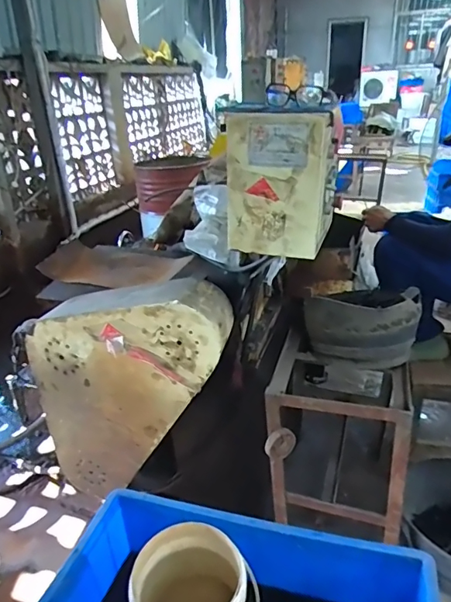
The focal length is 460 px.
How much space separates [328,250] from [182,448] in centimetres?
82.4

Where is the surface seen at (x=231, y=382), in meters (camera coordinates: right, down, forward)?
(0.016, 0.228, 1.283)

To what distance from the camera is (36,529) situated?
1.605m

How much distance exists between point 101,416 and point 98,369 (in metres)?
0.176

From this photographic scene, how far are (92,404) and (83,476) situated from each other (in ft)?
0.971

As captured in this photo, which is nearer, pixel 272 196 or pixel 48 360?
pixel 272 196

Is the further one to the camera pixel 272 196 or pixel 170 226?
pixel 170 226

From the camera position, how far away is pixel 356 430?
6.087 ft

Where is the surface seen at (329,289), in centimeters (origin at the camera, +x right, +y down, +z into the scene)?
(37.0, -4.0, 163.4)

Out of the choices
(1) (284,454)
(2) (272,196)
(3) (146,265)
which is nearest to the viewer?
(2) (272,196)

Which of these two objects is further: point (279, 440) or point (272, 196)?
point (279, 440)

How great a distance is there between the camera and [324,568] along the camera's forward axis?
674mm

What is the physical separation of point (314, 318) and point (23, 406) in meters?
1.270

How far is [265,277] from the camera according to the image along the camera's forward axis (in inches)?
49.68

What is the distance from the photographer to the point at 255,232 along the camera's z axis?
1011 millimetres

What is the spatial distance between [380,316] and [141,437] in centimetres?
75.5

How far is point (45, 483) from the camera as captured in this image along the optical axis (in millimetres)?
1759

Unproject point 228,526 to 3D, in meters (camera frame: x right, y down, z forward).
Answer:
(0.004, 0.344, 0.703)

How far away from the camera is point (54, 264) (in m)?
1.566

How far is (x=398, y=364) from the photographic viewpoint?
133.3 centimetres

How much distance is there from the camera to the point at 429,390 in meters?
1.522

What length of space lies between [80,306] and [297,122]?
0.731 metres

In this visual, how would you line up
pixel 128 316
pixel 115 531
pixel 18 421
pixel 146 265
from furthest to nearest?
pixel 18 421 > pixel 146 265 > pixel 128 316 > pixel 115 531
